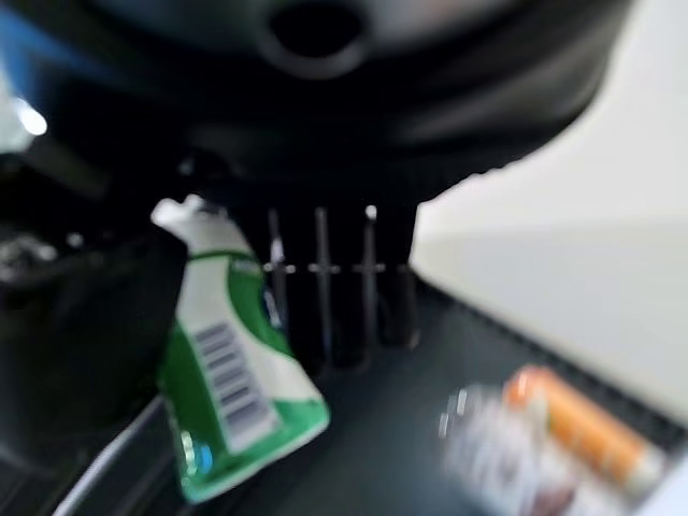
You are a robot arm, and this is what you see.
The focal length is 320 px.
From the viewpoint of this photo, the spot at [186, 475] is 0.077 m away.
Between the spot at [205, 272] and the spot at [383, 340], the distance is 0.063 m.
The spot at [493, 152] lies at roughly 0.061 m from the camera.
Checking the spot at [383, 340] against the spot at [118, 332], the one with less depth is the spot at [118, 332].
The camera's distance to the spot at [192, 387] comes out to 0.075 m.
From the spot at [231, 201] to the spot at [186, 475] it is 0.065 m.
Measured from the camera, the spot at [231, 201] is 0.071 m away.
